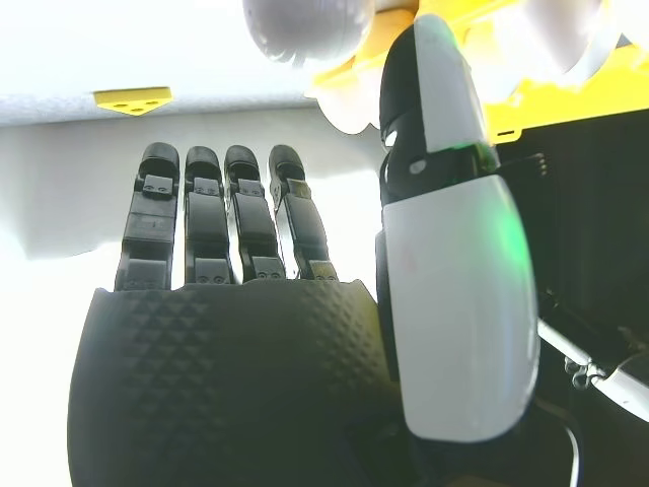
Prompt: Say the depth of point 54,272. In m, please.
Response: 0.313 meters

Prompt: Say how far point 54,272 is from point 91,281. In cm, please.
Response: 3.5 centimeters

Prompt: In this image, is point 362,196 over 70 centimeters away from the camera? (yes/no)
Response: no

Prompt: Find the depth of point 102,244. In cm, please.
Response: 33.0 centimeters

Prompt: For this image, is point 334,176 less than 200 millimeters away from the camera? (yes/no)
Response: no

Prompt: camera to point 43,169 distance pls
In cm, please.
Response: 30.9 centimeters

